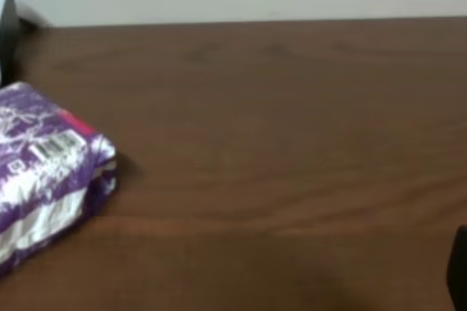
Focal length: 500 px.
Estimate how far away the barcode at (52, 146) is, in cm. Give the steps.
Physical span ≈ 2.8 cm
Edges: (37, 154), (77, 135)
Span in pixels = √((77 - 37)² + (154 - 135)²) = 44 px
Depth = focal length × physical span / span in pixels = 500 × 2.8 / 44 = 31.8 cm
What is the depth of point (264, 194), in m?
0.346
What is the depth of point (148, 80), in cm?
49.2
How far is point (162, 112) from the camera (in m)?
0.442
